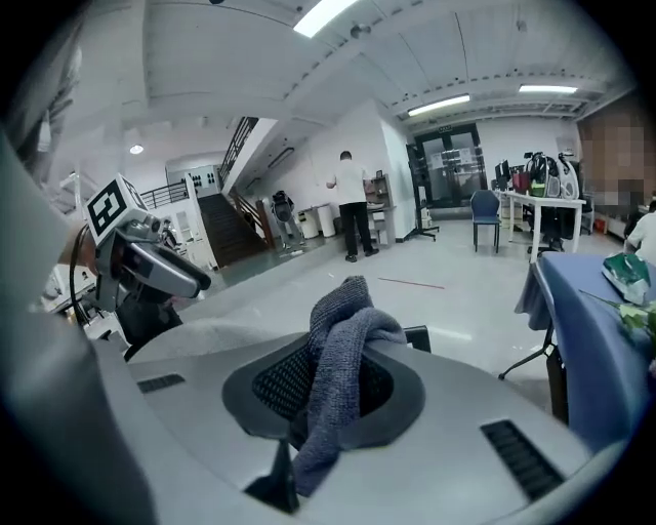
Find the real distance, not the image one, between pixel (436, 168) and pixel (279, 149).
A: 4.45 m B: 7.22 m
A
Distance from camera to pixel (252, 151): does it exceed 2 m?
A: No B: Yes
B
Pixel (436, 168) — depth?
A: 3.60 m B: 1.64 m
A
Next: pixel (209, 296) or pixel (249, 251), which is closer to the camera?
A: pixel (209, 296) B: pixel (249, 251)
A
What's the range from the camera to pixel (279, 149)?
A: 1.06 m B: 6.41 m C: 1.93 m D: 3.52 m
D
How far from the camera would you say pixel (201, 264) is?
A: 3.41 m B: 1.70 m C: 13.65 m D: 6.82 m
A
